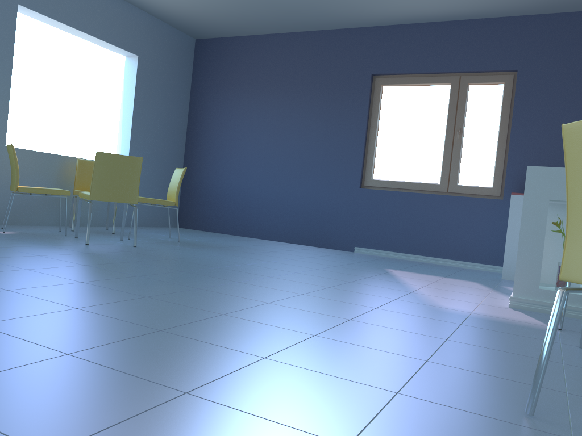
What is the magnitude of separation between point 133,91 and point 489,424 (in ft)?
18.2

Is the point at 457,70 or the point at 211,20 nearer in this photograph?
the point at 457,70

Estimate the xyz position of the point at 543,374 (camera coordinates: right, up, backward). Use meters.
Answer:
(0.60, -0.37, -1.19)

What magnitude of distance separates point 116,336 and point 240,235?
4.75 m

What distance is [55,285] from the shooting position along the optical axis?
84.7 inches

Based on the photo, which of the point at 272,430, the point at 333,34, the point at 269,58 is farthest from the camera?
the point at 269,58

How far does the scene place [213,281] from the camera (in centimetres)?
269

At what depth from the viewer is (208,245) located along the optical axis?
15.3 ft

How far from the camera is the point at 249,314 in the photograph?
199 centimetres

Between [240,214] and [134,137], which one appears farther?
[240,214]

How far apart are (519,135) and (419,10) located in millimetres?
1572

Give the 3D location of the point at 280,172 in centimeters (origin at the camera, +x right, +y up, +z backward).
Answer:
(-13, 55, -602)

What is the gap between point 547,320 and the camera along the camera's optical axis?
2.54 m

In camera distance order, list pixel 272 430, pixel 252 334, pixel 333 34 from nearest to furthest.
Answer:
pixel 272 430 → pixel 252 334 → pixel 333 34

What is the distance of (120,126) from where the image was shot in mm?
5891

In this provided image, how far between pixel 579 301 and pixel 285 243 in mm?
3593

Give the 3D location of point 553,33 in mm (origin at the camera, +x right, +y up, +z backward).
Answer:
(2472, 1740, -4739)

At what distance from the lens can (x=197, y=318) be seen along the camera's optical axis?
1.84m

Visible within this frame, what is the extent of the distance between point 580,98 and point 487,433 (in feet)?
14.7

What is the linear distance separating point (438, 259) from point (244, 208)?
241cm

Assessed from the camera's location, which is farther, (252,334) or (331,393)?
(252,334)

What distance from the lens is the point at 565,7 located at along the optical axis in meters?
4.59

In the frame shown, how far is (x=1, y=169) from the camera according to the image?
449 cm
